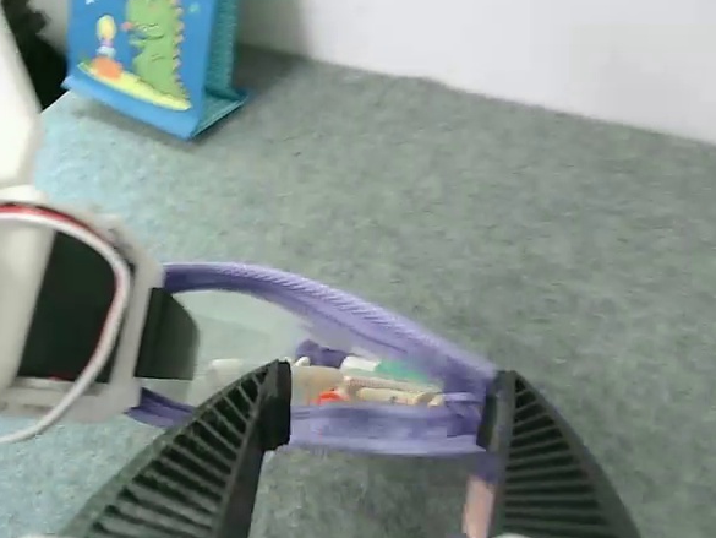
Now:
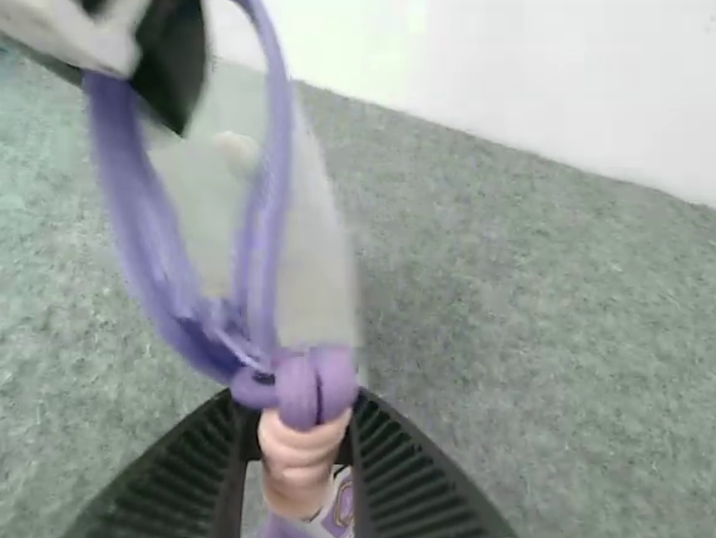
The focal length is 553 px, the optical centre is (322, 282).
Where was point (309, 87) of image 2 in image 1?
[561, 110]
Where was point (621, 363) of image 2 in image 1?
out of view
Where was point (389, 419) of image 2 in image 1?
on the gripper
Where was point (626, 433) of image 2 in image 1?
out of view
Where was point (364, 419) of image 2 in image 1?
on the gripper
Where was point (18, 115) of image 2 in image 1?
[268, 169]
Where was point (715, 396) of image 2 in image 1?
out of view
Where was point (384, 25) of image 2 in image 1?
[667, 39]
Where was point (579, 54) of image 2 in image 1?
out of view
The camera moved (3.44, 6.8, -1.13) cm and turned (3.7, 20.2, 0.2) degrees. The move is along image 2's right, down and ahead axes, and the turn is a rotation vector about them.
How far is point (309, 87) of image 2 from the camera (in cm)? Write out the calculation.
Same point in image 1: (561, 110)
Lens distortion: small
Corrected for the turn = (561, 110) rotated by (-3.7, -20.2, -0.2) degrees = (350, 160)
Parallax in y = 160 - 87 = 73 px
Pixels from centre = 160 - 282 = -122 px
Depth = (focal length · move down - pixels from centre · move ahead) / parallax = (553 · 6.8 - (-122) · (-1.13)) / 73 = (3760.4 - 137.86) / 73 = 3622.54 / 73 = 49.6 cm
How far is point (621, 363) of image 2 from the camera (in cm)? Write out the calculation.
Same point in image 1: out of view, so can't triangulate
Depth by eye ≈ 32.6 cm
